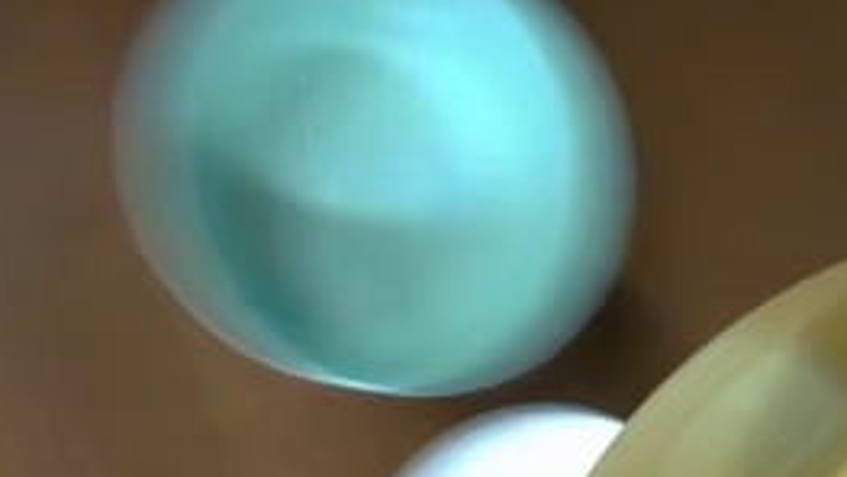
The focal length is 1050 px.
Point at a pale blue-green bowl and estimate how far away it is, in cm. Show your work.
Location: (378, 156)
Endpoints: (120, 157), (626, 157)
Apparent size = 626 - 120 = 506 px
True size: about 15.9 cm
Distance from the camera = focal length * true size / apparent size = 1050 * 15.9 / 506 = 33.0 cm
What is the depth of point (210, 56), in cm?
29.9
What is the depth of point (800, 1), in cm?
38.0
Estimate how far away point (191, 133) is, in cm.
29.6
